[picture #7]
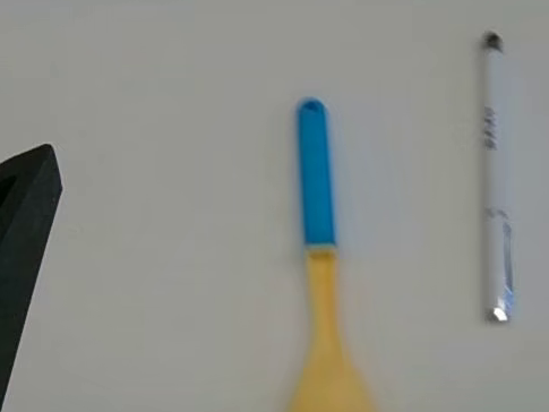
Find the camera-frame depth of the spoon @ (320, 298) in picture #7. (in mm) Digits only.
369
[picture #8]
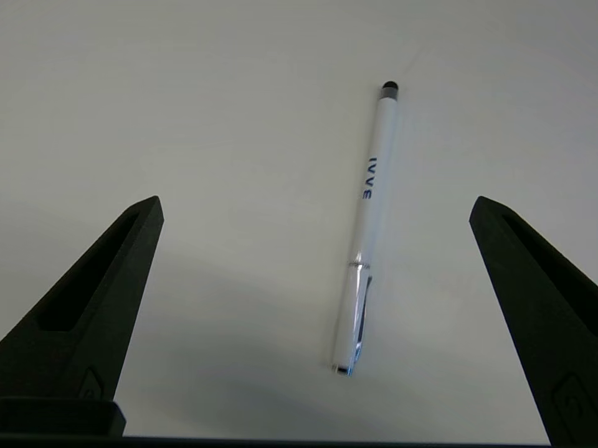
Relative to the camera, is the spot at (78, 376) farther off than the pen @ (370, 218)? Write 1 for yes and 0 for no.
0
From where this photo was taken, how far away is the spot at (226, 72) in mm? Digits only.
272
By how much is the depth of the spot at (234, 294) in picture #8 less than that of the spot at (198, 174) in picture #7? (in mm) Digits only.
161
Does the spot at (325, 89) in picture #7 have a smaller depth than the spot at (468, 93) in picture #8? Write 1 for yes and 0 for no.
0
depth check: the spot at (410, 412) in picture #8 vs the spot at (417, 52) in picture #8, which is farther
spot at (417, 52) in picture #8
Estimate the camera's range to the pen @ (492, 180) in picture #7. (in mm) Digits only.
385
